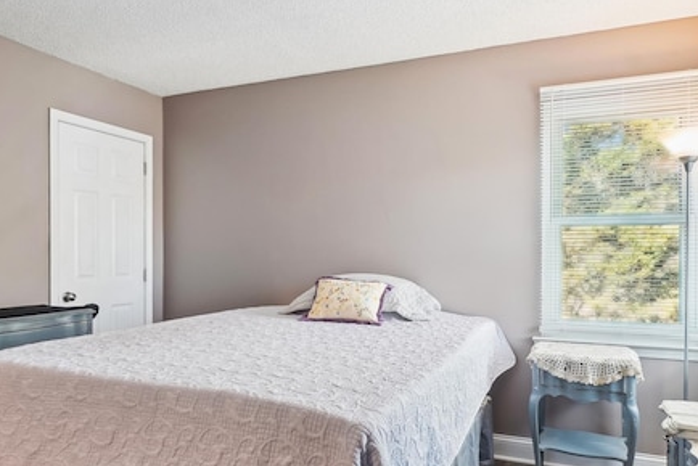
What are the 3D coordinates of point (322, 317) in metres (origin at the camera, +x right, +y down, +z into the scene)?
(-0.15, 0.49, 2.75)

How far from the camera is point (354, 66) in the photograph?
133 inches

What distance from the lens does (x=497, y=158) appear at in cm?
299

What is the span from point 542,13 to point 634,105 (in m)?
0.73

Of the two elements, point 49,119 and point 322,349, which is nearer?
point 322,349

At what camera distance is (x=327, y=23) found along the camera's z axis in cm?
276

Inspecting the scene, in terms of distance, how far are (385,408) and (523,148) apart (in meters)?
2.21

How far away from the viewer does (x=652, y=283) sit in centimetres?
265

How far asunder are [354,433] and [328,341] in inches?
40.9

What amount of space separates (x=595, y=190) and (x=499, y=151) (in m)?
0.60

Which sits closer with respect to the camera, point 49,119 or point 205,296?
point 49,119

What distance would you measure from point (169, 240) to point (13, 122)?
138 centimetres

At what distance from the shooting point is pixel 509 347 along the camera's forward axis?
2836 mm

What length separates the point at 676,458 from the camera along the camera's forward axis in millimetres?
1287

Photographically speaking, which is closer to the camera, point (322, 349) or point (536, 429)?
point (322, 349)

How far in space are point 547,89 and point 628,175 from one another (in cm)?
68

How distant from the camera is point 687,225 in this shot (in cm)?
253

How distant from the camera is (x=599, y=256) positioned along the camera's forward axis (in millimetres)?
2766

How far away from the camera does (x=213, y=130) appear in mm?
3910

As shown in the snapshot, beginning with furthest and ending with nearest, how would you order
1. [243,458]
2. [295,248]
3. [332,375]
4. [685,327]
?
1. [295,248]
2. [685,327]
3. [332,375]
4. [243,458]

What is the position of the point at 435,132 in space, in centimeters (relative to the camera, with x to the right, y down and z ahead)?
(56, -64, 316)

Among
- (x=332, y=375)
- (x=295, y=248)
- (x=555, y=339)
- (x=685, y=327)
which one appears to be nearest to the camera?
(x=332, y=375)

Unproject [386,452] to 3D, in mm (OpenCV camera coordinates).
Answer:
(90, 518, 1107)
